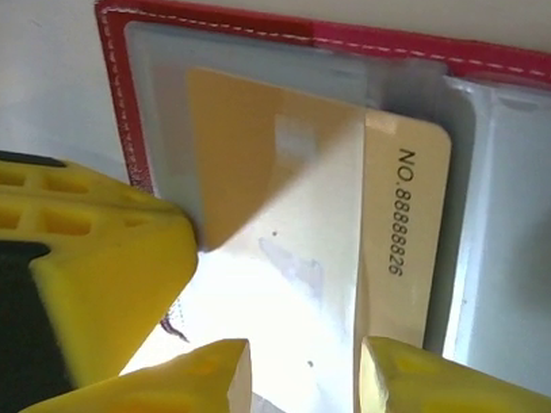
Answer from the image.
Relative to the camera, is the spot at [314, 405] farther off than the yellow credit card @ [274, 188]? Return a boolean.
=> True
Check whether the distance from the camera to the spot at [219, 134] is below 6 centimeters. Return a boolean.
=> False
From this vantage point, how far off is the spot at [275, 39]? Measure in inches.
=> 3.7 inches
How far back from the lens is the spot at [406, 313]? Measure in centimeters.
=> 9.8 centimeters
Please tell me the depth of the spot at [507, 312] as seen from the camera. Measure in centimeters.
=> 8.9 centimeters
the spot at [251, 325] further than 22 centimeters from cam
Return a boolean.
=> False
